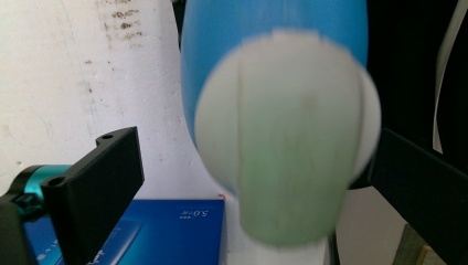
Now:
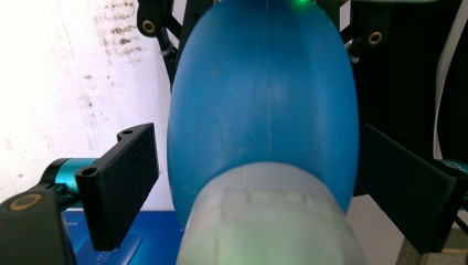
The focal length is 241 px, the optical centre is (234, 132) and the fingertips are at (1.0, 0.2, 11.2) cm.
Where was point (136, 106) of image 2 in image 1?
[136, 92]
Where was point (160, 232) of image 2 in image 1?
[160, 219]
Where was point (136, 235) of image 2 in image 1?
[135, 222]
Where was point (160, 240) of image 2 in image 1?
[159, 226]
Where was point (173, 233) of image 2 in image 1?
[174, 220]
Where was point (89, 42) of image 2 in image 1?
[90, 26]
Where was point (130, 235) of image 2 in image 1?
[129, 222]
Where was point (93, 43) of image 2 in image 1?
[93, 27]
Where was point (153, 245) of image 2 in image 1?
[153, 231]
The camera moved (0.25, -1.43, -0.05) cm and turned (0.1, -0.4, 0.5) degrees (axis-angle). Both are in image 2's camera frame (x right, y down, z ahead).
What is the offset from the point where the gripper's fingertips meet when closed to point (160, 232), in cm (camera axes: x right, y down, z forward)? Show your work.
Same point in image 1: (160, 219)
Lens distortion: small
Without the rotation = (160, 219) rotated by (-0.1, 0.4, -0.5) degrees = (163, 220)
Parallax in y = 220 - 232 = -12 px
Pixels from centre = 220 - 132 = 88 px
Depth = (focal length * move down - pixels from centre * move ahead) / parallax = (241 * (-1.43) - 88 * (-0.05)) / (-12) = (-344.63 - (-4.4)) / (-12) = -340.23 / (-12) = 28.4 cm
Right of the camera = (x - centre x) * depth / focal length = (160 - 234) * 28.4 / 241 = -8.7 cm
Down from the camera = (y - centre y) * depth / focal length = (232 - 132) * 28.4 / 241 = 11.8 cm
Offset = (right, down, depth) - fingertips = (-8.7, 11.8, 28.4) - (1.0, 0.2, 11.2) = (-9.7, 11.6, 17.2) cm
Would closing now pinch that exact spot? no
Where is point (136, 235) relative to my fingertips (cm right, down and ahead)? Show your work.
Same point in image 1: (135, 222)
Lens distortion: small
Without the rotation = (135, 222) rotated by (-0.1, 0.4, -0.5) degrees = (138, 223)
Parallax in y = 223 - 235 = -12 px
Pixels from centre = 223 - 132 = 91 px
Depth = (focal length * move down - pixels from centre * move ahead) / parallax = (241 * (-1.43) - 91 * (-0.05)) / (-12) = (-344.63 - (-4.55)) / (-12) = -340.08 / (-12) = 28.3 cm
Right of the camera = (x - centre x) * depth / focal length = (136 - 234) * 28.3 / 241 = -11.5 cm
Down from the camera = (y - centre y) * depth / focal length = (235 - 132) * 28.3 / 241 = 12.1 cm
Offset = (right, down, depth) - fingertips = (-11.5, 12.1, 28.3) - (1.0, 0.2, 11.2) = (-12.5, 11.9, 17.1) cm
Would closing now pinch that exact spot? no
